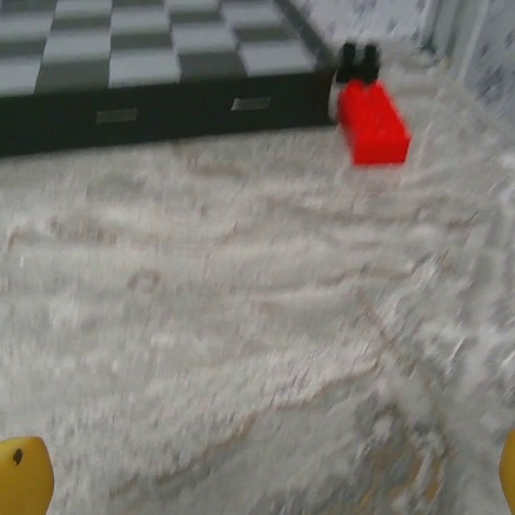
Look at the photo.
For my lab report, what is the width of the small red block? Round it. -> My estimate is 3 cm.
Estimate how far from the lens the black-and-white checkerboard is. Round it. -> Depth: 28 cm.
Range to the small red block? Round it. -> Somewhere near 27 cm.
I'd like to know the distance between the small red block located at [373, 122] and the black-and-white checkerboard located at [94, 59]. Round it. -> Approximately 17 cm.
